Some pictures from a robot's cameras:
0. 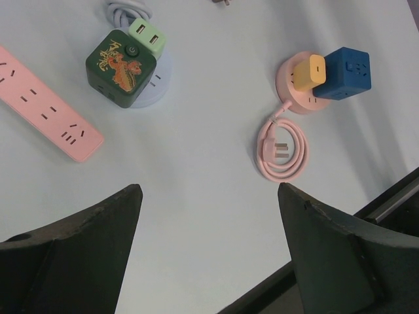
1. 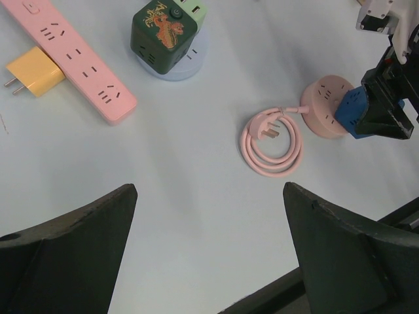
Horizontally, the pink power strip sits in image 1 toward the left.
